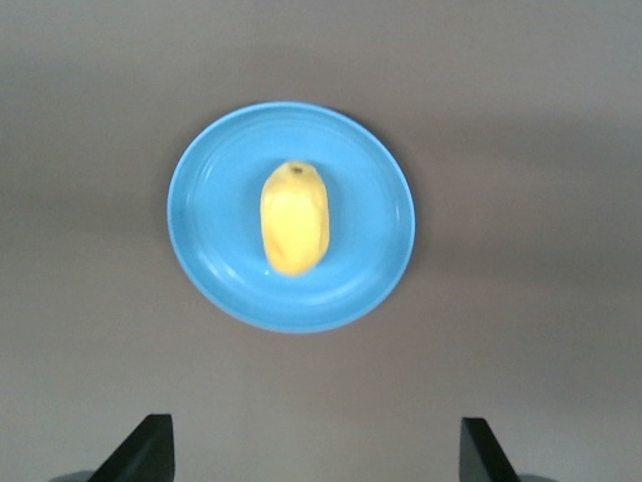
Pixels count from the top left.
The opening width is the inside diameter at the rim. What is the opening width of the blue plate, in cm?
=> 19 cm.
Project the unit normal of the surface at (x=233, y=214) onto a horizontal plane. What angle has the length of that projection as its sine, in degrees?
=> 6 deg.
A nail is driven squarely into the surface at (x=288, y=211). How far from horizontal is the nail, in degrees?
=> 83 deg.
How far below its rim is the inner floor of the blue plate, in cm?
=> 2 cm.
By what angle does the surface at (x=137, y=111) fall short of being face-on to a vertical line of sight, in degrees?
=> 0 deg.
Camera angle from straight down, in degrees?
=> 25 deg.
